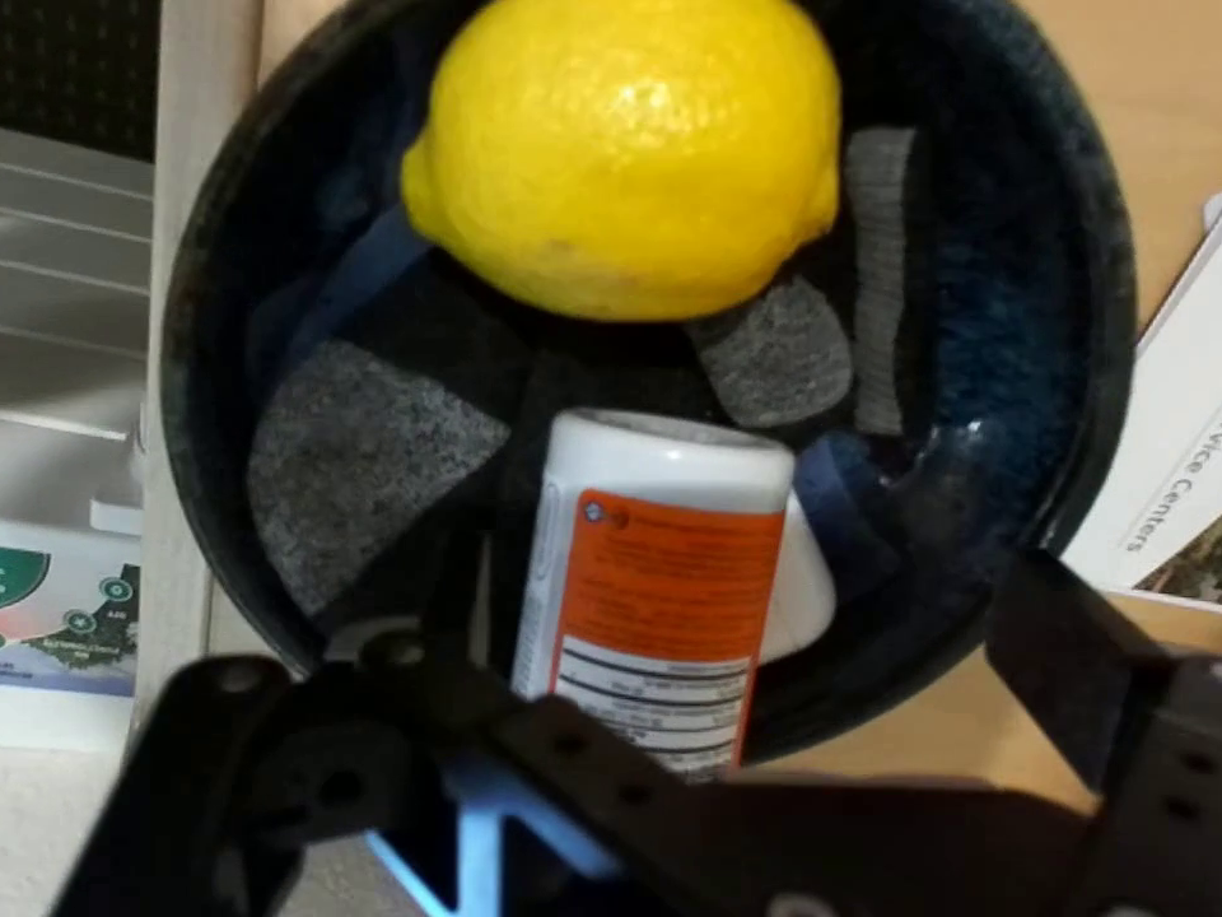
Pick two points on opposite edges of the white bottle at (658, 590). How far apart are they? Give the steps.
True size ≈ 5.3 cm
Edges: (529, 566), (768, 612)
Apparent size = sqrt((768 - 529)^2 + (612 - 566)^2) = 243 px
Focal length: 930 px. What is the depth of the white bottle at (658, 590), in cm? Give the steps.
Distance = focal length * true size / apparent size = 930 * 5.3 / 243 = 20.3 cm
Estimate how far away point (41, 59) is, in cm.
83.6
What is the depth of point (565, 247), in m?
0.152
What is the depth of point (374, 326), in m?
0.202
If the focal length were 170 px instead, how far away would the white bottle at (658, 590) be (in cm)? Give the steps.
Distance = focal length * true size / apparent size = 170 * 5.3 / 243 = 3.7 cm
